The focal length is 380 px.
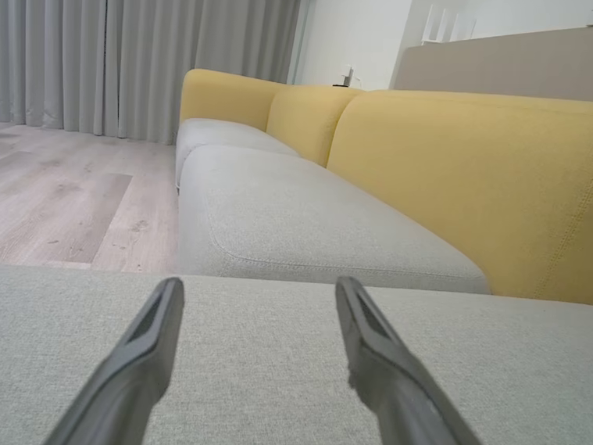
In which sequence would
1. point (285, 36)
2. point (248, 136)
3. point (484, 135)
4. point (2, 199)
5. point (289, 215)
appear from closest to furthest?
point (289, 215), point (484, 135), point (2, 199), point (248, 136), point (285, 36)

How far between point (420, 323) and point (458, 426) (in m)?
0.350

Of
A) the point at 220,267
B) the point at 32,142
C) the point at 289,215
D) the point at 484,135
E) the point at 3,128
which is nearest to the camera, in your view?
the point at 220,267

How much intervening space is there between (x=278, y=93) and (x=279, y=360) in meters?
2.524

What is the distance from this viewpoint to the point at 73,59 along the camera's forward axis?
301.8cm

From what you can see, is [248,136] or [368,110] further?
[248,136]

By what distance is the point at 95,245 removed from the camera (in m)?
1.218

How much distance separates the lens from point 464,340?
371 mm

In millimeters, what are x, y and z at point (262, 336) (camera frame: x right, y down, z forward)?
(-28, 95, 310)

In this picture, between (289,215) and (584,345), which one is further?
(289,215)

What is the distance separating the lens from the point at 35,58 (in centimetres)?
292.2

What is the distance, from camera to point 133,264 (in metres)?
1.153

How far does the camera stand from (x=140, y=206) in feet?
5.544

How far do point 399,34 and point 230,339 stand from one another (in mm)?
1899

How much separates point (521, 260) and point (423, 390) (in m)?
0.793

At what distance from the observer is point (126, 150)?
2.833 metres

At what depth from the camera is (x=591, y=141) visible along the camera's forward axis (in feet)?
2.283

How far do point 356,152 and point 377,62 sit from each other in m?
0.817

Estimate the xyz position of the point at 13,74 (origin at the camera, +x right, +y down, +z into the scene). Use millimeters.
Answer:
(-2251, -1191, 2905)

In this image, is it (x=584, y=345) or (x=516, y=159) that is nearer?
(x=584, y=345)

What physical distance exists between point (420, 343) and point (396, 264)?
332mm

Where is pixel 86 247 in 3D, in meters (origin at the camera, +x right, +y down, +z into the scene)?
(-0.692, 0.079, 1.192)

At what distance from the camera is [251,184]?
913 mm
